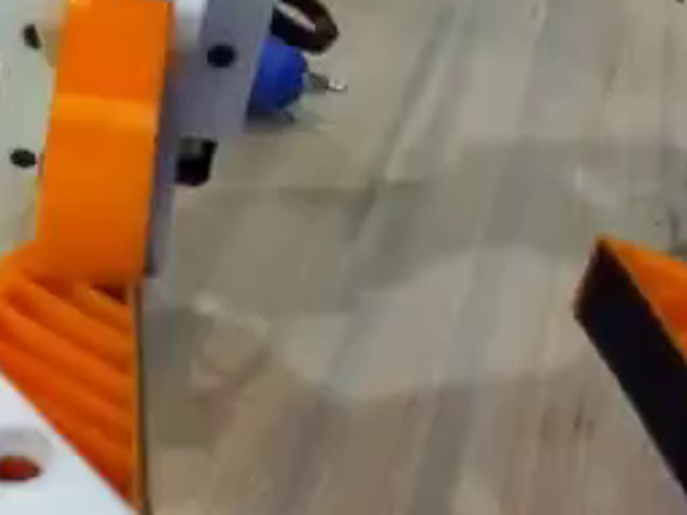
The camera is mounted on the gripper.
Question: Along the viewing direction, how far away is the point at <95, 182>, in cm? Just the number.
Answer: 15.9

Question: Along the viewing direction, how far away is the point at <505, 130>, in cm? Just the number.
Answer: 60.1

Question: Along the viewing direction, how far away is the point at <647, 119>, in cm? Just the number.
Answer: 64.4

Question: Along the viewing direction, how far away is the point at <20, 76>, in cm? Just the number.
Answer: 24.4

